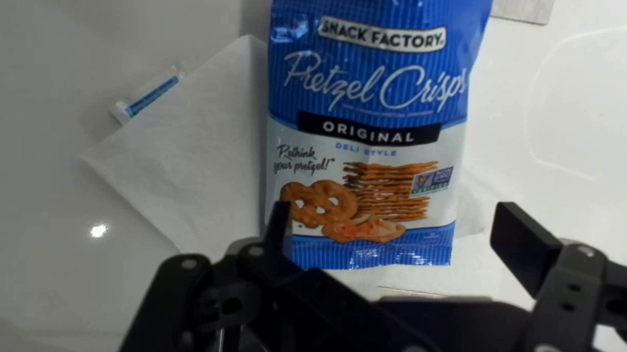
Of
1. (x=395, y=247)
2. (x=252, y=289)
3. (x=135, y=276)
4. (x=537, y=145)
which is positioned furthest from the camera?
(x=135, y=276)

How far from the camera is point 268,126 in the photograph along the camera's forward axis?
185 mm

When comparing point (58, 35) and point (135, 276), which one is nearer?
point (58, 35)

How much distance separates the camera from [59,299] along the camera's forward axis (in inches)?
10.24

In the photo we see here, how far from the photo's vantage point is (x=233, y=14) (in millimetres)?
216

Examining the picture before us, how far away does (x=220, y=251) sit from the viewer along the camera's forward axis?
24.7cm

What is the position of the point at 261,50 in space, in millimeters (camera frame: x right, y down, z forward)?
(-28, -68, 201)

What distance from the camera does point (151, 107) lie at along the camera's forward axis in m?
0.21

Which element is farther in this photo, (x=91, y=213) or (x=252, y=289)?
(x=91, y=213)

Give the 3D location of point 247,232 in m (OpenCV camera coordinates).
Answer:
(-0.043, 0.036, 0.241)

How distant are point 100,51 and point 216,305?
0.602 ft

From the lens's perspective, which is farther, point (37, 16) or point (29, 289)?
point (29, 289)

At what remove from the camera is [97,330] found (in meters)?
0.27

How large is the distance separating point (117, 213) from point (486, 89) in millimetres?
245

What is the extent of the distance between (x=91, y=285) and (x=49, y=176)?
78 millimetres

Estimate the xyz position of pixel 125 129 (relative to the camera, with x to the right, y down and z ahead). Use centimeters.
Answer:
(-10.8, -2.7, 21.7)

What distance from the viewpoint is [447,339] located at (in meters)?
0.08

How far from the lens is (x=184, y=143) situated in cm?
21.9

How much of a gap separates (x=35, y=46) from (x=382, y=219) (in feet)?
0.73

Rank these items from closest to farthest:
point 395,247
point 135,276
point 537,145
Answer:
point 395,247 → point 537,145 → point 135,276

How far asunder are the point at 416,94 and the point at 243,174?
0.390 feet

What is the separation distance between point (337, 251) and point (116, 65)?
0.17m

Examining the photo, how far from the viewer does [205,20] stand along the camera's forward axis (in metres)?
0.22
